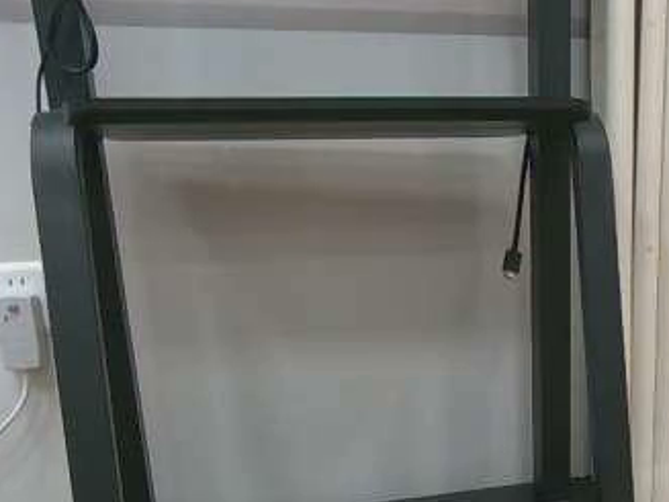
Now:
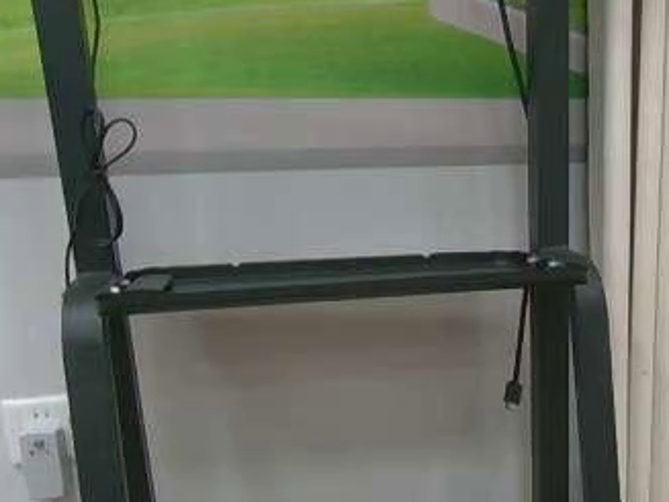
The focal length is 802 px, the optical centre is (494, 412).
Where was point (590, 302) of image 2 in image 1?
[593, 150]
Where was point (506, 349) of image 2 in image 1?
[505, 225]
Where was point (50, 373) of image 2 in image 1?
[23, 235]
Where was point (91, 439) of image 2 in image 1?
[62, 270]
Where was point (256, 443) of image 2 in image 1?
[244, 324]
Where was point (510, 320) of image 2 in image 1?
[509, 198]
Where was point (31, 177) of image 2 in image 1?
[4, 22]
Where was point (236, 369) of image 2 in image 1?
[222, 243]
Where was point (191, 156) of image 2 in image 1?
[174, 9]
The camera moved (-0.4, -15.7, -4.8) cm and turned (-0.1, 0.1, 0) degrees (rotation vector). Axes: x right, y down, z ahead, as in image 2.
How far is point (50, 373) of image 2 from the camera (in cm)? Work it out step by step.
Match in image 1: (23, 235)
Lens distortion: small
With the camera's turn undone = (23, 235) rotated by (0.1, -0.1, 0) degrees = (21, 233)
Disparity in y = 233 - 373 = -140 px
Pixels from centre = 233 - 412 = -179 px
Depth = (focal length * move down - pixels from centre * move ahead) / disparity = (802 * (-15.7) - (-179) * (-4.8)) / (-140) = (-12591.4 - 859.2) / (-140) = -13450.6 / (-140) = 96.1 cm
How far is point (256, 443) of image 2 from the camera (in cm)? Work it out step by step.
Match in image 1: (244, 324)
Lens distortion: small
With the camera's turn undone = (244, 324) rotated by (0.1, -0.1, 0) degrees = (242, 323)
Disparity in y = 323 - 443 = -120 px
Pixels from centre = 323 - 412 = -89 px
Depth = (focal length * move down - pixels from centre * move ahead) / disparity = (802 * (-15.7) - (-89) * (-4.8)) / (-120) = (-12591.4 - 427.2) / (-120) = -13018.6 / (-120) = 108.5 cm
